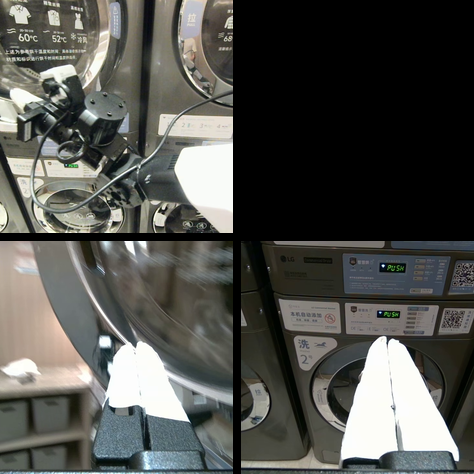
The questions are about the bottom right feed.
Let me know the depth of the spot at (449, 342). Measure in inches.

27.3 inches

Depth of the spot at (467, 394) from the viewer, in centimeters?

84.6 centimeters

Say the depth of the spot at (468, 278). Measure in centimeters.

56.8 centimeters

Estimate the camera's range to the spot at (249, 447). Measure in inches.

45.0 inches

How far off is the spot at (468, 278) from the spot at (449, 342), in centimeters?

21.0 centimeters

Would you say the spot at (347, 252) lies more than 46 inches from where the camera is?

no

